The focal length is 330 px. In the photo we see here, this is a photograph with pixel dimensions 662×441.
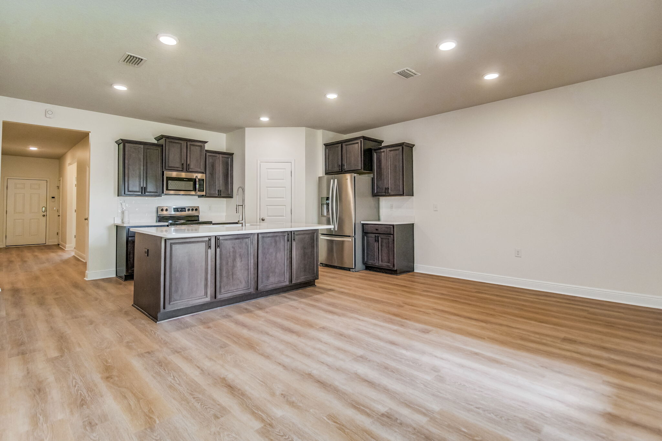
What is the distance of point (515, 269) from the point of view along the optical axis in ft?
15.0

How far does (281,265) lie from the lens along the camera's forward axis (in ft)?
13.5

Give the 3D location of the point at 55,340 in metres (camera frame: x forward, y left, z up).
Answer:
(2.70, 2.25, -0.98)

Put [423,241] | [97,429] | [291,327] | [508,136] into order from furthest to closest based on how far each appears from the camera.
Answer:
[423,241], [508,136], [291,327], [97,429]

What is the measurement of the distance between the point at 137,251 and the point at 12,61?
232cm

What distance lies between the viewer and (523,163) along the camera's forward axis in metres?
4.50

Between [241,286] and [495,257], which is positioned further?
[495,257]

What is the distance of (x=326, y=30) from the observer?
113 inches

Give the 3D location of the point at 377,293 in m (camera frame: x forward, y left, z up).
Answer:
(4.24, -0.60, -0.93)

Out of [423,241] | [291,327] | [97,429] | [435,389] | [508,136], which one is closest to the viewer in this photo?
[97,429]

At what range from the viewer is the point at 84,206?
721 cm

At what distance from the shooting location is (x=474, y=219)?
4988mm

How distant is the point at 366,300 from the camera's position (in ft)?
12.8

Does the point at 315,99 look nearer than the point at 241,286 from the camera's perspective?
No

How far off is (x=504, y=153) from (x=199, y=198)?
5.28 metres

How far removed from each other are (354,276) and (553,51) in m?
3.75

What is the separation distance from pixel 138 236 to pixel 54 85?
2.30m

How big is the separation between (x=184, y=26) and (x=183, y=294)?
7.99 feet

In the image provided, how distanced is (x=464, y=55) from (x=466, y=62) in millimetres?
175

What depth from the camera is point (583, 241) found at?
4031mm

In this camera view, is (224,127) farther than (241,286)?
Yes

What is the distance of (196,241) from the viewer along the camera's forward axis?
334cm

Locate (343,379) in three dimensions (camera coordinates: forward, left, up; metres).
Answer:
(2.09, -0.08, -1.00)
